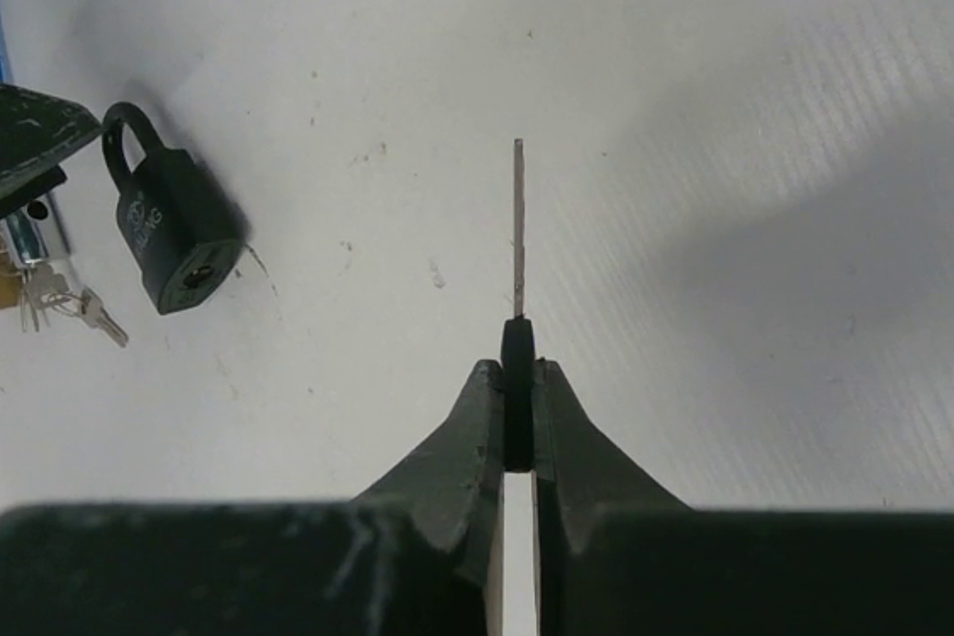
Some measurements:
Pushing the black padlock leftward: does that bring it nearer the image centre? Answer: No.
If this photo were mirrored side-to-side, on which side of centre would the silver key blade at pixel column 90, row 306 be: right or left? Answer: Right.
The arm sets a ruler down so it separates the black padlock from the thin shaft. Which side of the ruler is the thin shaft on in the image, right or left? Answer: Right.
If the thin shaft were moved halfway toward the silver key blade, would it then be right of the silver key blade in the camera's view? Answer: Yes.
